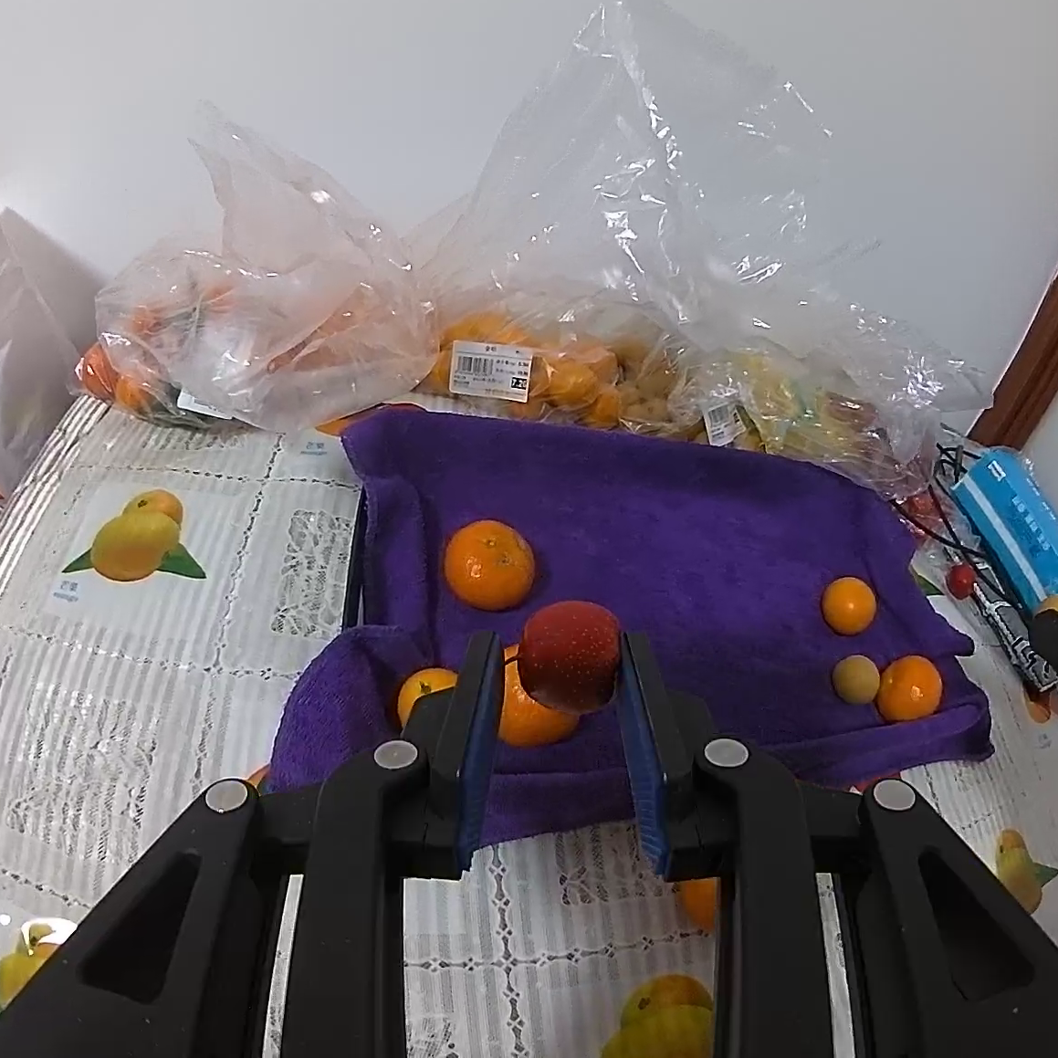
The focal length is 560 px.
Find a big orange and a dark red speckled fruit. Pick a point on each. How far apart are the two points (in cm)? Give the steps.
Big orange: pixel (487, 561), depth ≈ 24.8 cm
Dark red speckled fruit: pixel (569, 639), depth ≈ 11.1 cm
Difference across the image ≈ 3.4 cm
Depth difference = 24.8 − 11.1 = 13.7 cm
Distance = √(difference across the image² + depth difference²) = √(3.4² + 13.7²) = 14.1 cm
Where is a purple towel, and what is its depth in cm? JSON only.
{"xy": [711, 553], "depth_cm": 33.1}
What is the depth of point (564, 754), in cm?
22.0
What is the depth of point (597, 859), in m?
0.194
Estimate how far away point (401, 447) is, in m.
0.295
